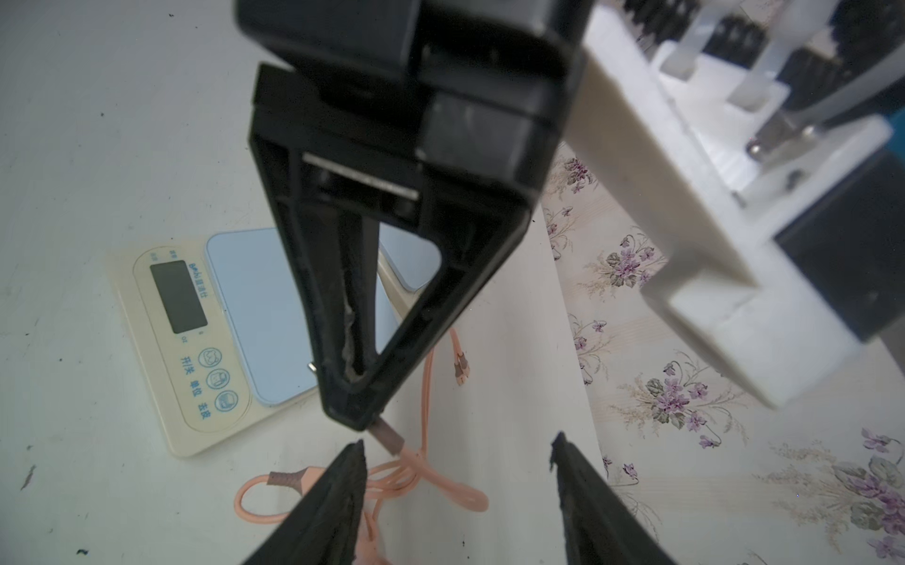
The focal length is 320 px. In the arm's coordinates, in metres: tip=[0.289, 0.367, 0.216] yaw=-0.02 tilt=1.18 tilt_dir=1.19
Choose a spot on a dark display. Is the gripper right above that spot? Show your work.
Dark display: pixel (171, 275)
Where the gripper would land: (268, 483)
Offset right in the picture: about -0.101 m
Offset up in the picture: about 0.108 m
Picture right, in the arm's axes = (cos(yaw), sin(yaw)) = (cos(-0.02), sin(-0.02)) = (1.000, -0.020)
Picture up, in the arm's axes = (-sin(yaw), cos(yaw)) = (0.020, 1.000)
Move = offset right * picture right + offset up * picture up = -0.101 * (1.000, -0.020) + 0.108 * (0.020, 1.000) = (-0.099, 0.110) m
Target = tip + move = (0.289, 0.367) + (-0.099, 0.110) = (0.190, 0.477) m
Length of the move = sqrt((-0.099)^2 + 0.110^2) = 0.148 m
Lined up (within 0.02 m)? 0.148 >= 0.02, so no
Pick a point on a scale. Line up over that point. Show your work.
Scale: pixel (209, 295)
Where the gripper would land: (268, 483)
Offset right in the picture: about -0.078 m
Offset up in the picture: about 0.102 m
Picture right, in the arm's axes = (cos(yaw), sin(yaw)) = (cos(-0.02), sin(-0.02)) = (1.000, -0.020)
Picture up, in the arm's axes = (-sin(yaw), cos(yaw)) = (0.020, 1.000)
Move = offset right * picture right + offset up * picture up = -0.078 * (1.000, -0.020) + 0.102 * (0.020, 1.000) = (-0.076, 0.104) m
Target = tip + move = (0.289, 0.367) + (-0.076, 0.104) = (0.213, 0.471) m
Length of the move = sqrt((-0.076)^2 + 0.104^2) = 0.129 m
Lined up before moving (within 0.02 m)? 0.129 >= 0.02, so no
